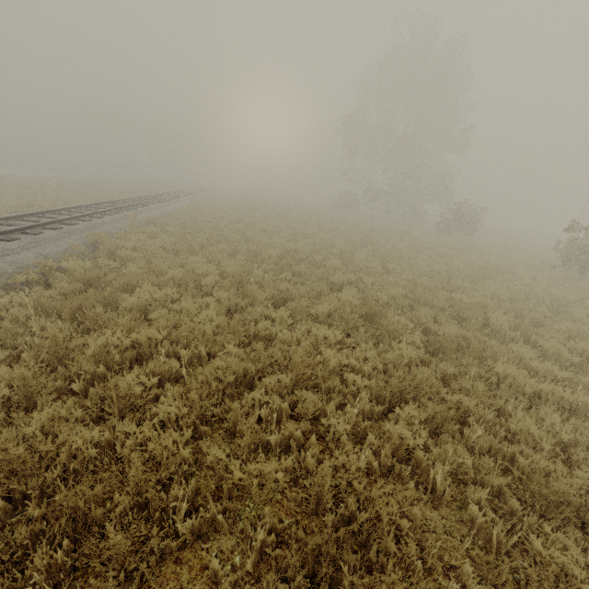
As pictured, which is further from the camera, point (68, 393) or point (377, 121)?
point (377, 121)

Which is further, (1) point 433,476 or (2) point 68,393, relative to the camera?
(2) point 68,393

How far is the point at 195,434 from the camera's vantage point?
13.0ft

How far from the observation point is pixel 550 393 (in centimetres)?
491

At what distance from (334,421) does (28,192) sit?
90.7ft

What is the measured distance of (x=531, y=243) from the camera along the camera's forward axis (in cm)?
2594

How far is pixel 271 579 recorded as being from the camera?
7.55ft

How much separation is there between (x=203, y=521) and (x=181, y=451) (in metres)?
0.67

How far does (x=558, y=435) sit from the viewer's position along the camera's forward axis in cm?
398

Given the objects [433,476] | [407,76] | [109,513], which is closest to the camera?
[109,513]

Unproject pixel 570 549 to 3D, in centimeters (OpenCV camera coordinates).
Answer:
(259, 240, 277)

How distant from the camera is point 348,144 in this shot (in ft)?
111

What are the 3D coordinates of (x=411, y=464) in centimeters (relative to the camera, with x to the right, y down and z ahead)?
(151, 218, 378)

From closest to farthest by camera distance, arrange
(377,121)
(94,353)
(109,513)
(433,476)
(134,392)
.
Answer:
1. (109,513)
2. (433,476)
3. (134,392)
4. (94,353)
5. (377,121)

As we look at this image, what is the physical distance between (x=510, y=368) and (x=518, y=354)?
1196 millimetres

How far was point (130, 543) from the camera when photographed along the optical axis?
2375 millimetres

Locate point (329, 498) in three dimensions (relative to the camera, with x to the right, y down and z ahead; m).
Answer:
(0.36, 2.15, 3.11)

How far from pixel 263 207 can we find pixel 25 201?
18.5 metres

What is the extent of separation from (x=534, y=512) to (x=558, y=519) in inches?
12.9

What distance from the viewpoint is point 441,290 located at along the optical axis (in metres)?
10.2

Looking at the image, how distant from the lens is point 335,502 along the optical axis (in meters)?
3.12
